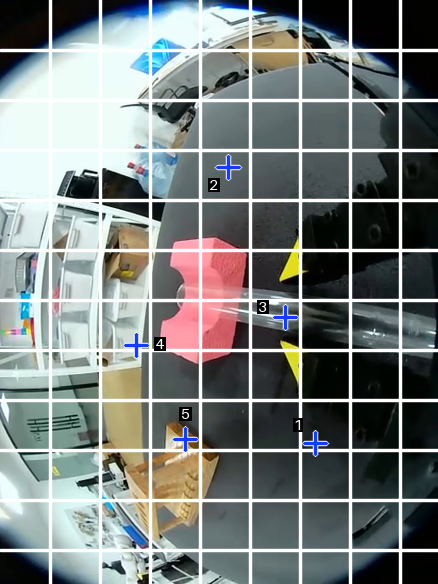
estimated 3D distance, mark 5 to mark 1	13 centimetres
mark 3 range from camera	10 centimetres
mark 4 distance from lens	145 centimetres
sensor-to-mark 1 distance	9 centimetres
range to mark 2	16 centimetres
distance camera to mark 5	16 centimetres
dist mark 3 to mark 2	16 centimetres
